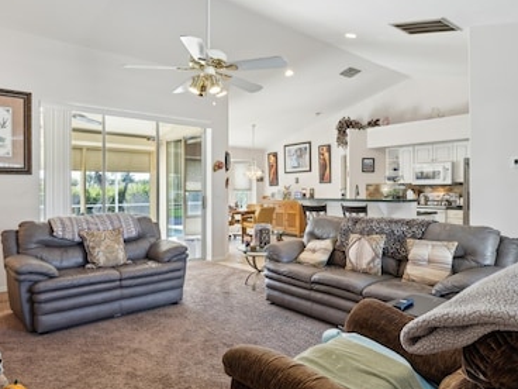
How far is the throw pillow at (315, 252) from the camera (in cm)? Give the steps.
Edge pixels: (299, 254), (331, 254)
Real size: about 32.6 cm
Apparent size = 331 - 299 = 32 px
Focal length: about 400 px
Distance = focal length * real size / apparent size = 400 * 32.6 / 32 = 407.5 cm
